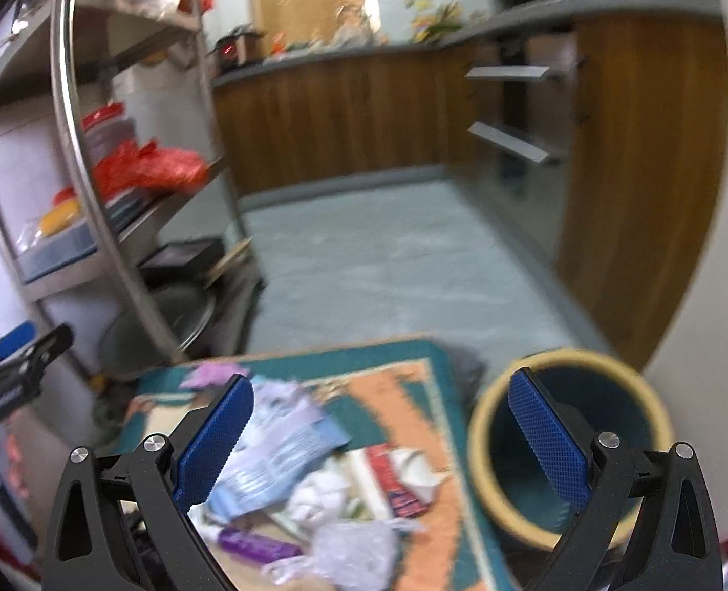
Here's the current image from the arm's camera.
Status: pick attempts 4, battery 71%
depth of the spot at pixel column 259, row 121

1.376 m.

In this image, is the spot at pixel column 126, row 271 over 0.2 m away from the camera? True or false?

True.

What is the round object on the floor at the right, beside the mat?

It is an open bin or bucket with a yellowish rim and a dark inside.

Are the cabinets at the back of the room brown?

Yes, the cabinets at the back are brown.

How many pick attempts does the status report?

4 pick attempts

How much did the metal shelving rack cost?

Can't tell from the photo.

